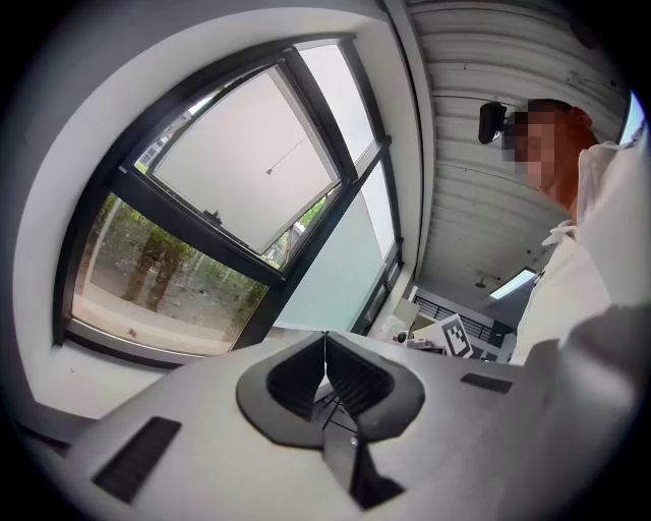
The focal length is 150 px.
Find the difference in distance from the camera, the spot at (294, 244) versus the blind at (244, 163). 27.9 cm
Find the difference in distance from the camera, the spot at (378, 248) versus the spot at (281, 168). 118.7 cm
Find the difference in distance from the camera, the spot at (251, 226) versus the spot at (264, 269). 18.2 cm
Of the spot at (416, 267) and the spot at (352, 281), which is a longer way from the camera? the spot at (416, 267)
